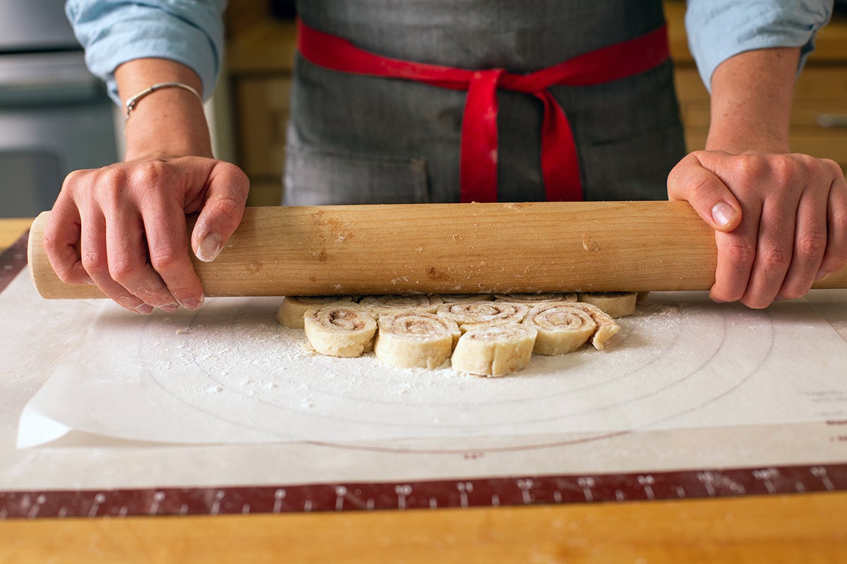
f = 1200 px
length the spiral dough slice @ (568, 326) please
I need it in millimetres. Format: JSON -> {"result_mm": 52}
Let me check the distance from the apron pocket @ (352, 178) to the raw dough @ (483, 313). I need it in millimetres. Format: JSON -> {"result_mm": 226}
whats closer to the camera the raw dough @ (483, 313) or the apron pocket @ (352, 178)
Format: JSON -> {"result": "raw dough"}
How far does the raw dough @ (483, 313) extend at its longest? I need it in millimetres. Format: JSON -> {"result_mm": 52}
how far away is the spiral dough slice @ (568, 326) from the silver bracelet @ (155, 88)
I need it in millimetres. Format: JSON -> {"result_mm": 295}
